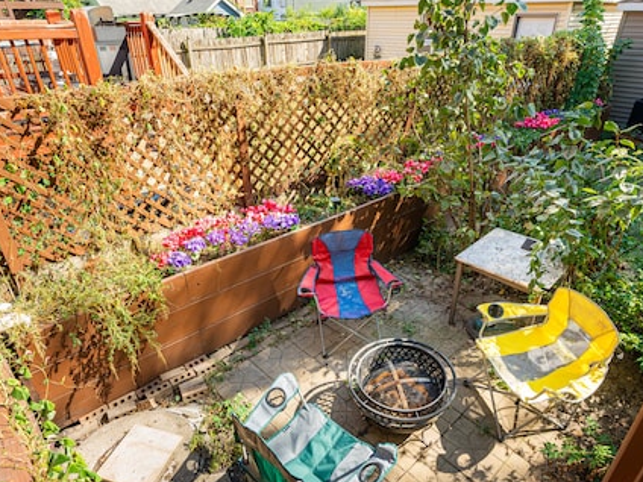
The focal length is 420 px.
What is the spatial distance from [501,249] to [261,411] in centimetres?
247

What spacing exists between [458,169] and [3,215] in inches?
151

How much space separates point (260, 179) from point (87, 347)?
7.52ft

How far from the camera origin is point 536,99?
7.40 meters

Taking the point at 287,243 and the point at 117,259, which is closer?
the point at 117,259

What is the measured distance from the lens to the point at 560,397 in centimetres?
244

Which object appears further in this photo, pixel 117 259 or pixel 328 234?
pixel 328 234

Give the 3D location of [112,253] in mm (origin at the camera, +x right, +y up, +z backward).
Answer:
(-1604, -108, -3296)

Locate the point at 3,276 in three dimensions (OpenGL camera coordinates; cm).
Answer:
(-239, -28, -323)

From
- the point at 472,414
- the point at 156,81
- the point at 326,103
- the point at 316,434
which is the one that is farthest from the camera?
the point at 326,103

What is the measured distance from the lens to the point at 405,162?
4.91 m

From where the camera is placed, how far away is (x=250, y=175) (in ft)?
14.3

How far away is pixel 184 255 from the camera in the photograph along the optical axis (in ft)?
11.0

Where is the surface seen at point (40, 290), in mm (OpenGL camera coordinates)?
(-1869, -335, -2843)

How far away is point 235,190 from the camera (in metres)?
4.27

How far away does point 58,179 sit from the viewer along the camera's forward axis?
3322 millimetres

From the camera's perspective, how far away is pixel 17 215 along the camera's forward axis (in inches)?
127

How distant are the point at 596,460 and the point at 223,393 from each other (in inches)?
99.5

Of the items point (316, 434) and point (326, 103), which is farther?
point (326, 103)

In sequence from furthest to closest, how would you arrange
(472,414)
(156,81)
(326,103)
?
(326,103) > (156,81) > (472,414)

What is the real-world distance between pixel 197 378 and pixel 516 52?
258 inches

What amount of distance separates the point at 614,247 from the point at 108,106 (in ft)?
13.9

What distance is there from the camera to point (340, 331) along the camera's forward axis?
3776 millimetres
